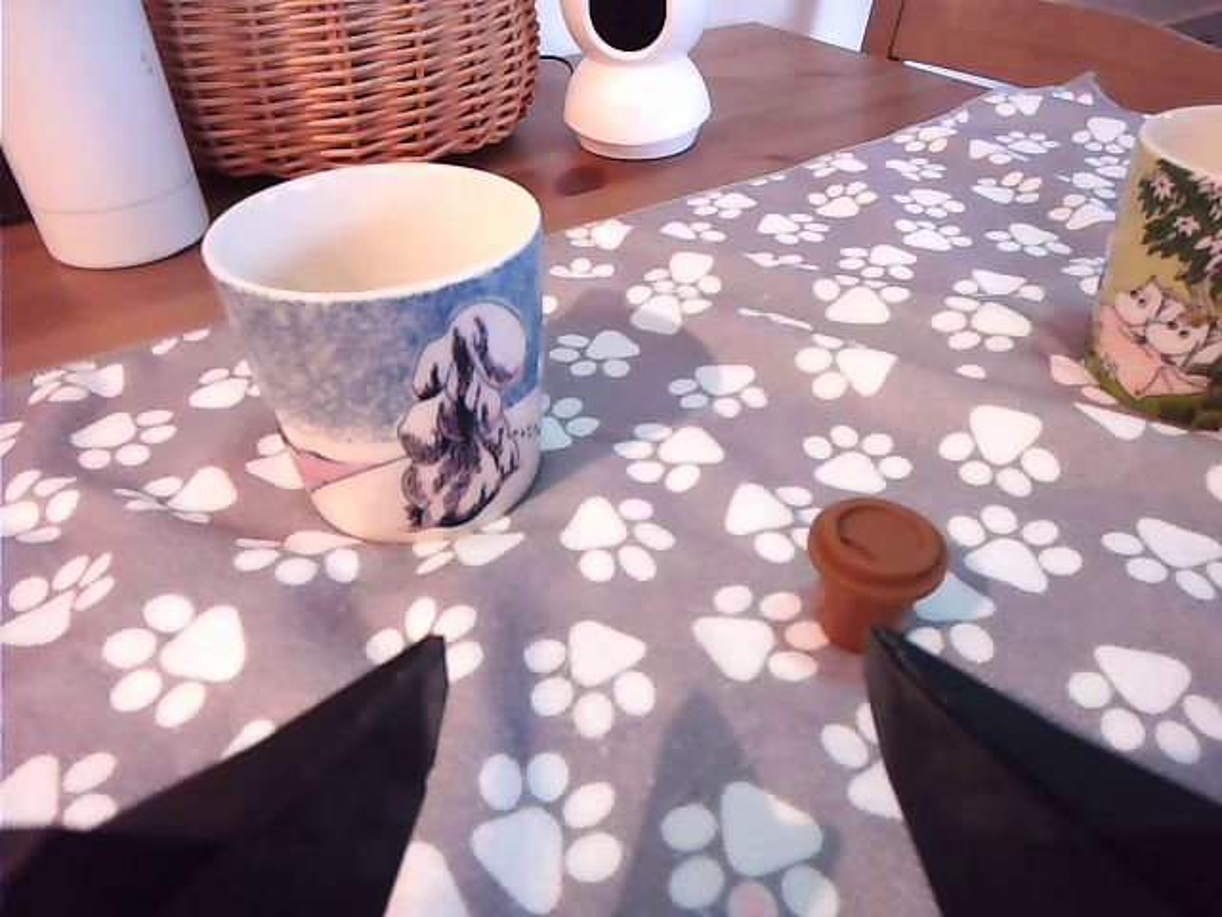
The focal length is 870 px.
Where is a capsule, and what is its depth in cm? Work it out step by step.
Location: (875, 568)
Opposite edges: (818, 604), (919, 514)
Size in the image = √((919 − 818)² + (604 − 514)²) = 135 px
True size ≈ 3.1 cm
Depth = focal length × true size ÷ size in the image = 870 × 3.1 ÷ 135 = 20.0 cm
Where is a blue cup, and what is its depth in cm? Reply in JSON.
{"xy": [382, 342], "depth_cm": 18.9}
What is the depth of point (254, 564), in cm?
22.5
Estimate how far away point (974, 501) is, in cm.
24.6
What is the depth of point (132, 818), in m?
0.082
